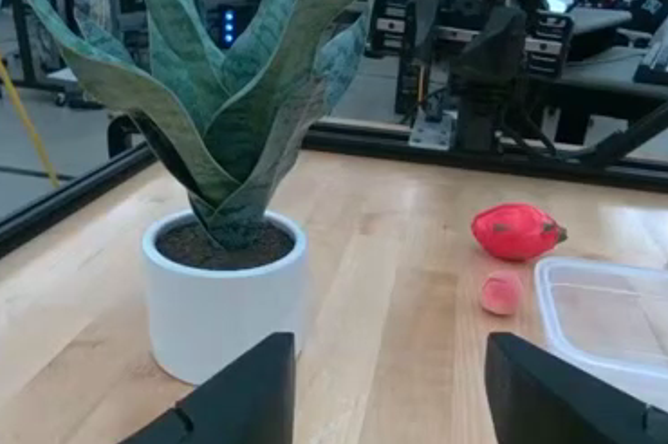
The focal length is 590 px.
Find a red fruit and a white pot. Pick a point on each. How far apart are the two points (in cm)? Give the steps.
Red fruit: at (515, 230), depth ≈ 48.0 cm
White pot: at (219, 309), depth ≈ 30.9 cm
Difference across the image ≈ 21.3 cm
Depth difference = 48.0 − 30.9 = 17.1 cm
Distance = √(difference across the image² + depth difference²) = √(21.3² + 17.1²) = 27.3 cm
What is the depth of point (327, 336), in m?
0.384
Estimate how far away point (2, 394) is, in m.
0.316
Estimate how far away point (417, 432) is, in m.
0.311
